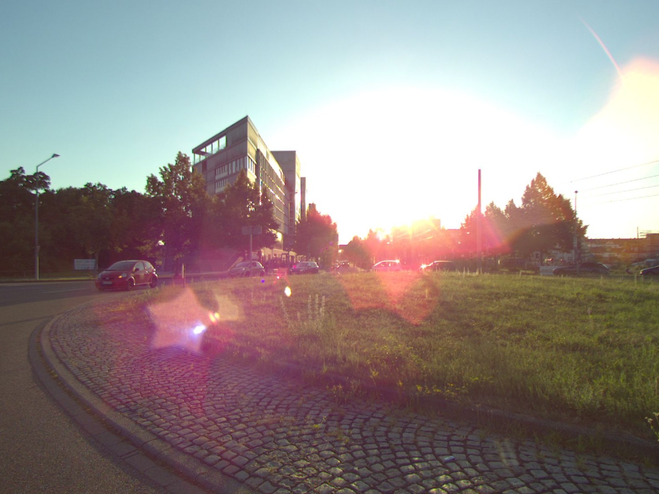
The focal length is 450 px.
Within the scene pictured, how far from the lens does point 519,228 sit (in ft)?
235

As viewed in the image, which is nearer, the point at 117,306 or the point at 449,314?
the point at 449,314

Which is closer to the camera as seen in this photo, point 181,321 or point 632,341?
point 632,341

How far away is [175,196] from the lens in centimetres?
4978

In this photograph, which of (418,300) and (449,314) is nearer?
(449,314)

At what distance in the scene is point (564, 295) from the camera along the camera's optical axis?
1209 centimetres

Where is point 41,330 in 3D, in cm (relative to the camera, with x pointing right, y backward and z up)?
(-593, -891, -167)

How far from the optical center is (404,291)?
14.1 metres

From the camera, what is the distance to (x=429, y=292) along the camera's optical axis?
13586 millimetres

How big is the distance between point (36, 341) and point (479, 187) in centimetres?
3498

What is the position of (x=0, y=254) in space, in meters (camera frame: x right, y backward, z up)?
(-36.50, -47.71, -0.84)

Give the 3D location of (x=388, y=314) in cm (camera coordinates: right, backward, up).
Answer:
(121, -927, -136)

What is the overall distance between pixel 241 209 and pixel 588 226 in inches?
2037

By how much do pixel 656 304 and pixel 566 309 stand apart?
2.86 metres

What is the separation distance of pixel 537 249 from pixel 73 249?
239ft

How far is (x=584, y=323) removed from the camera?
7781mm

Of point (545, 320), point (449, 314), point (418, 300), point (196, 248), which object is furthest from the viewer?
point (196, 248)

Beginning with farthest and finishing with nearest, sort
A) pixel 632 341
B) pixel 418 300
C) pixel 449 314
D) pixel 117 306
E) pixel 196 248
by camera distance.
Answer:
pixel 196 248 > pixel 117 306 > pixel 418 300 > pixel 449 314 > pixel 632 341

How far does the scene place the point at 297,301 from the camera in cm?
1177

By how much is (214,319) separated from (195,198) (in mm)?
44122

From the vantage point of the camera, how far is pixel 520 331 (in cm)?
721

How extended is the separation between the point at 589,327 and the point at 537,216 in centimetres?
6622

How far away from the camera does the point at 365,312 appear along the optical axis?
9.70 metres
